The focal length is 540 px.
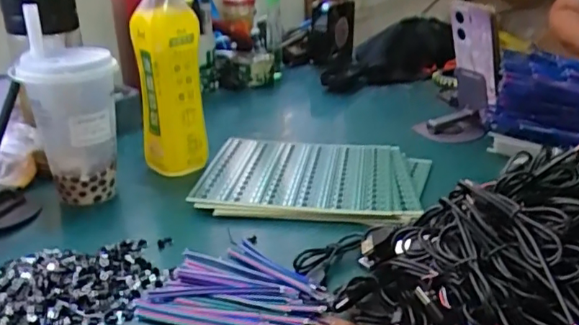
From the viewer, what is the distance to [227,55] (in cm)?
99.3

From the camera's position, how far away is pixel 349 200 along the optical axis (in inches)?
20.29

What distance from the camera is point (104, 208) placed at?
54.7 centimetres

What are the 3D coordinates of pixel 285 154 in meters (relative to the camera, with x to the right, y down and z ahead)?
(-0.004, -0.009, 0.607)

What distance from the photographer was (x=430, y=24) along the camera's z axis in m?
1.027

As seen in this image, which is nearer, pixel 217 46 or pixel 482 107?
pixel 482 107

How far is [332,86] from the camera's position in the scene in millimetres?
917

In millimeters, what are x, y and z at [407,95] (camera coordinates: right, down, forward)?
(206, -117, 937)

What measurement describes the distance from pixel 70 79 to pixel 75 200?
12.6 centimetres

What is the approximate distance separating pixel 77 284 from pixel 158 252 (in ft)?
0.245

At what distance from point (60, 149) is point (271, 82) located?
494 millimetres

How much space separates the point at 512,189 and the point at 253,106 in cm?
55.1

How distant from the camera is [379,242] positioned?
0.437 metres

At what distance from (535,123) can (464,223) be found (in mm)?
332

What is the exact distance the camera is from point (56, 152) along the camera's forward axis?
54.1 cm

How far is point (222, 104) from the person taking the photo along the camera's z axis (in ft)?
2.741

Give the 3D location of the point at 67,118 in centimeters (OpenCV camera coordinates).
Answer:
(-20.5, -4.0, 49.9)

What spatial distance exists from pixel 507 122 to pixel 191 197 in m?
0.367

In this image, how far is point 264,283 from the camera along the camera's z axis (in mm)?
399

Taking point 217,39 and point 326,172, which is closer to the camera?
point 326,172

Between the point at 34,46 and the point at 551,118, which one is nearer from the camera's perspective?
the point at 34,46

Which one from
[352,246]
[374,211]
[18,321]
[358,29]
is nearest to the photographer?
[18,321]

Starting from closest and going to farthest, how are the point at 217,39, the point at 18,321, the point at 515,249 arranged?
the point at 515,249 → the point at 18,321 → the point at 217,39
